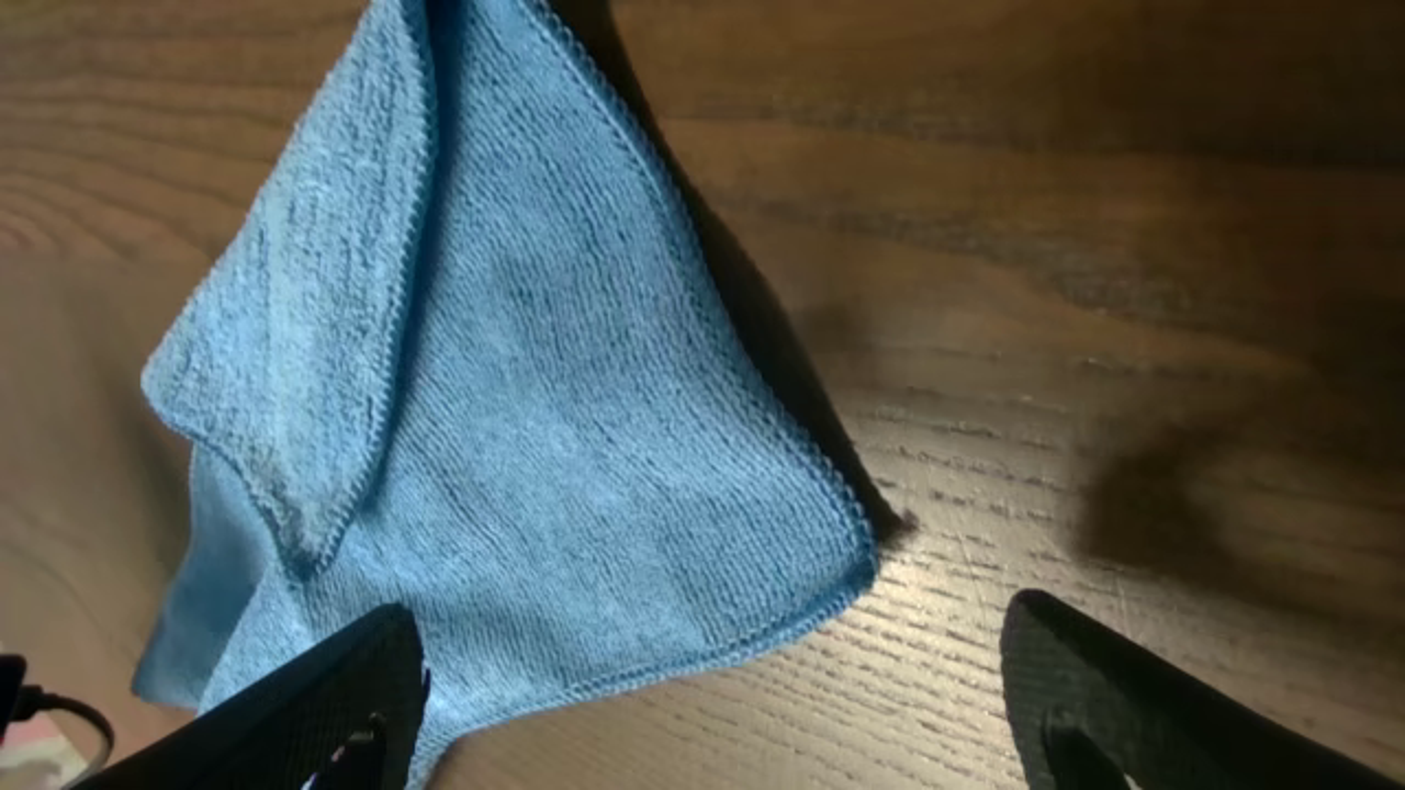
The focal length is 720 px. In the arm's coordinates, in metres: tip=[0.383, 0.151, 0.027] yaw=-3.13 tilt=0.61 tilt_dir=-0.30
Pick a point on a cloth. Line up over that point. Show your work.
Cloth: pixel (506, 450)
Spot straight below the gripper: (811, 550)
Offset right in the image: about -0.076 m
Offset up in the image: about 0.004 m
Image right, in the arm's axes = (cos(yaw), sin(yaw)) = (cos(-3.13), sin(-3.13)) = (-1.000, -0.012)
Image up, in the arm's axes = (-sin(yaw), cos(yaw)) = (0.012, -1.000)
Move = offset right * image right + offset up * image up = -0.076 * (-1.000, -0.012) + 0.004 * (0.012, -1.000) = (0.076, -0.003) m
New position = tip + move = (0.383, 0.151) + (0.076, -0.003) = (0.459, 0.148) m
Length of the move = sqrt(0.076^2 + (-0.003)^2) = 0.076 m
Lined up before moving (within 0.02 m)? 0.076 >= 0.02, so no
